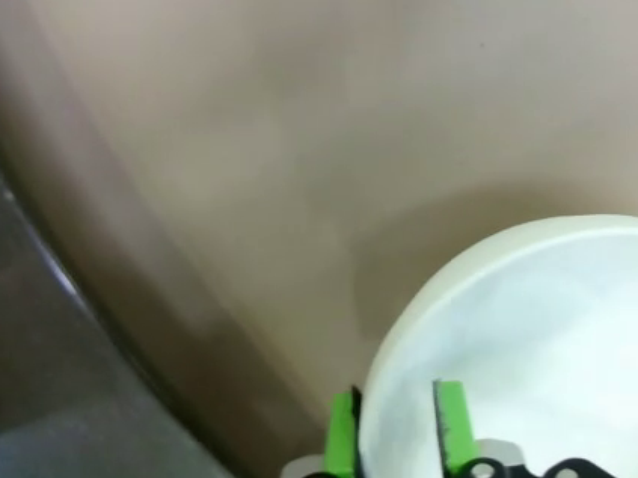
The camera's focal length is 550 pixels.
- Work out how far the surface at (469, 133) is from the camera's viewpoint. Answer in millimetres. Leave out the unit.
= 146
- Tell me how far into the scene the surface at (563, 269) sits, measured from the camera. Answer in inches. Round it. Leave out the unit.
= 6
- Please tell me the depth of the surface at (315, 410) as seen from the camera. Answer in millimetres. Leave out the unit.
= 183
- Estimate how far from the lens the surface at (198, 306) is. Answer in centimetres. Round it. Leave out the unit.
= 17
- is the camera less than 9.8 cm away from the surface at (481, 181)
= nope
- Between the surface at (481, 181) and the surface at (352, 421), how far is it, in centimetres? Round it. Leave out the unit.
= 8
